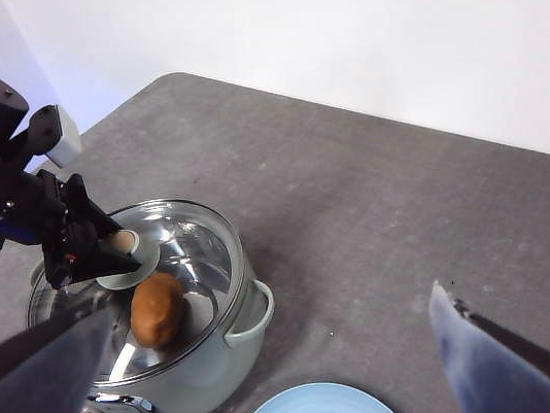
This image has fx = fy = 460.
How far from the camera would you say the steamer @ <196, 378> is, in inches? 17.9 in.
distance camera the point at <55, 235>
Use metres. 0.412 m.
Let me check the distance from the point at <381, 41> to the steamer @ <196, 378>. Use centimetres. 58.7 cm.
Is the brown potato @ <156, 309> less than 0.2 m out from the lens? No.
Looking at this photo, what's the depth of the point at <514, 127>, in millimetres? 725 mm.
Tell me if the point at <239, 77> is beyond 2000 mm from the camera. No.
